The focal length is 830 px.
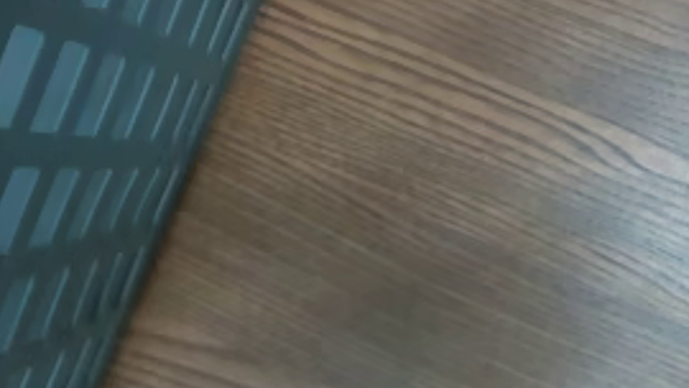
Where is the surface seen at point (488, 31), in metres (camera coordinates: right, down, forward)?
(0.066, -0.074, 0.376)

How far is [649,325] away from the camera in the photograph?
14.07 inches

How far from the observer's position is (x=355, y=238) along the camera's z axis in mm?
391

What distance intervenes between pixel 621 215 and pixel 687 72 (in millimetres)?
71

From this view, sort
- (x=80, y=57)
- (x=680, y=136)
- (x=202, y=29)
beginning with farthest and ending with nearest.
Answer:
(x=680, y=136) > (x=202, y=29) > (x=80, y=57)

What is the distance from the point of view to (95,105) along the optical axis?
0.860 ft

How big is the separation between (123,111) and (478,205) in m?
0.16

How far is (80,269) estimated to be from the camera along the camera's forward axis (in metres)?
0.31

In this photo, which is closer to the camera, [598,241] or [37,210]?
[37,210]

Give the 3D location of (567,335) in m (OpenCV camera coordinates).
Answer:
(0.102, 0.065, 0.366)

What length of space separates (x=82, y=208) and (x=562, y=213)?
199mm

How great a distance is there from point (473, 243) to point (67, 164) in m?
0.18

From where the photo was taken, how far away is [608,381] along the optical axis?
0.36 meters

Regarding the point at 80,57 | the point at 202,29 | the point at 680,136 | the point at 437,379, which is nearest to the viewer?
the point at 80,57

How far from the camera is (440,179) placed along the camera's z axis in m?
0.38

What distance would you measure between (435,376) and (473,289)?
4.4cm

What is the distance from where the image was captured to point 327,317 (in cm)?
39.4

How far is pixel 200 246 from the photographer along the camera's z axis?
409mm

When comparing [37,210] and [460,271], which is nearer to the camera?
[37,210]

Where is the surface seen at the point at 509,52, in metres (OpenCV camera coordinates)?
(0.075, -0.065, 0.374)

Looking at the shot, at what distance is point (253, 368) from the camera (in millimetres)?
403

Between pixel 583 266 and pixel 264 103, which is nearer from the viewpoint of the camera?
pixel 583 266

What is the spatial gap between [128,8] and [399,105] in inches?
6.14
